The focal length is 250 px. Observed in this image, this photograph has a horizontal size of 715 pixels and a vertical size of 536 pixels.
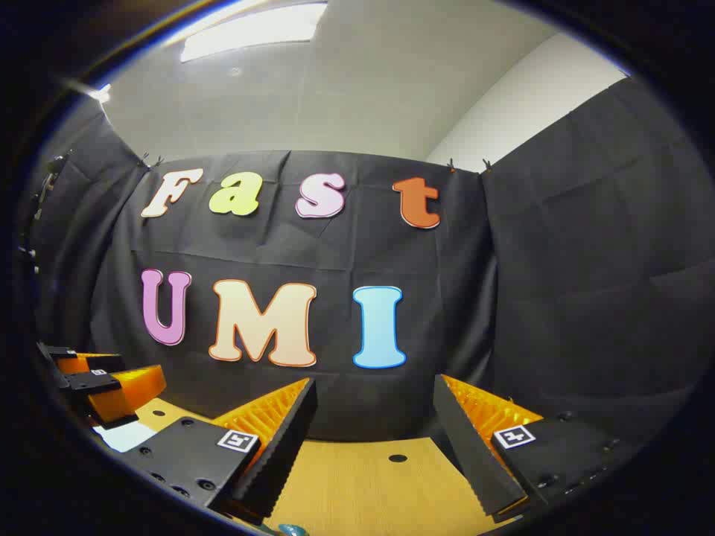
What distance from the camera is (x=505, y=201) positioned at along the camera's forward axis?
2.833 ft

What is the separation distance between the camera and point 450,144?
182.8 centimetres

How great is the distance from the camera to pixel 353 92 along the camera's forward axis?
1642 mm

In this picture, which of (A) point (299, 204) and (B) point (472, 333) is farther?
(A) point (299, 204)

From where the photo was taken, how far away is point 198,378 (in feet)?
2.066

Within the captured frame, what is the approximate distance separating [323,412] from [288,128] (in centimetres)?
280.7

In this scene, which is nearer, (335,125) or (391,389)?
(391,389)

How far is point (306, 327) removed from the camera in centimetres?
76.2

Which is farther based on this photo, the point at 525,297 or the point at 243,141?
the point at 243,141

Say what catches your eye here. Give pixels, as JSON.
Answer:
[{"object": "table", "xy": [361, 484]}]

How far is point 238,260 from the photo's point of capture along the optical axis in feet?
2.632

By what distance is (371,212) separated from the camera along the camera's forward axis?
0.945m

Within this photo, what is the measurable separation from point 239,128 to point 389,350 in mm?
2912

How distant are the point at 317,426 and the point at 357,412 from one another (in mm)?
153

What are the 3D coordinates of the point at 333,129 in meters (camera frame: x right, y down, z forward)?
(-0.288, -1.678, 2.166)

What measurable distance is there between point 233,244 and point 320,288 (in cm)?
38.9

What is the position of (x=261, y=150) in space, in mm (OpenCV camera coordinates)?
(-501, -679, 1029)

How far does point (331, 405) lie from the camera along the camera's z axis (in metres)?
0.668
